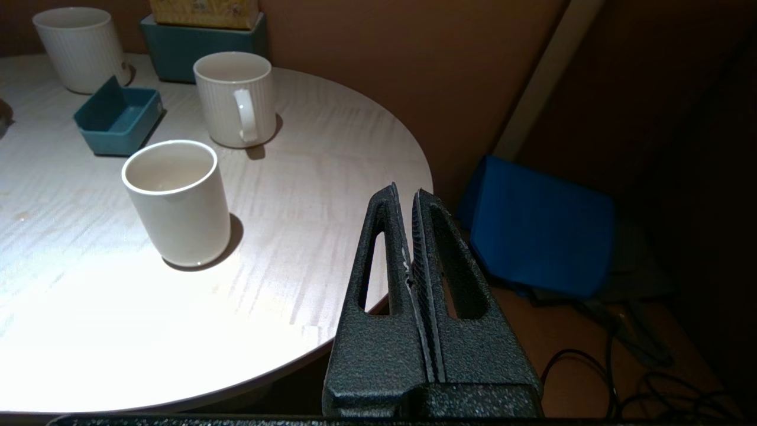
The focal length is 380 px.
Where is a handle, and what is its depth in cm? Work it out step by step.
Pixel: (248, 132)
Endpoints: (241, 89), (250, 142)
Size in the image = √((250 - 241)² + (142 - 89)²) = 54 px
True size ≈ 6.4 cm
Depth = focal length × true size / size in the image = 380 × 6.4 / 54 = 45.0 cm
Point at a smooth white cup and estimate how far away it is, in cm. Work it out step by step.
Pixel: (169, 173)
Endpoints: (158, 143), (211, 260)
Size in the image = √((211 - 158)² + (260 - 143)²) = 128 px
True size ≈ 11.5 cm
Depth = focal length × true size / size in the image = 380 × 11.5 / 128 = 34.1 cm
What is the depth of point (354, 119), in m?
0.602
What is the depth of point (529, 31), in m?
0.689
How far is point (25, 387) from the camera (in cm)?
27.5
